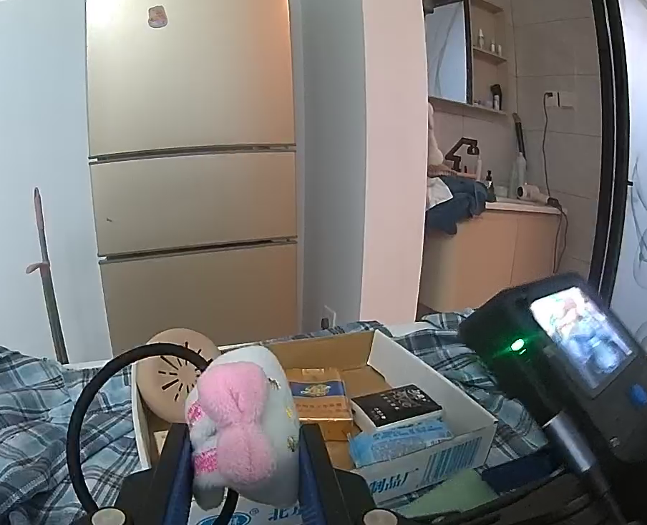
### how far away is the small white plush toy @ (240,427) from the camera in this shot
~98 millimetres

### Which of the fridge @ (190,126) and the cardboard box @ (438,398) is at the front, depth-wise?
the cardboard box

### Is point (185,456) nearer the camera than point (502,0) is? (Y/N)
Y

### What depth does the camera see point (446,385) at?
~340 millimetres

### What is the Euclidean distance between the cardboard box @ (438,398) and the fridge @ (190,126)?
~885 millimetres

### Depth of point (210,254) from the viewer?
~1083 millimetres

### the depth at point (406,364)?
~390 millimetres

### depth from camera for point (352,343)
~431 millimetres

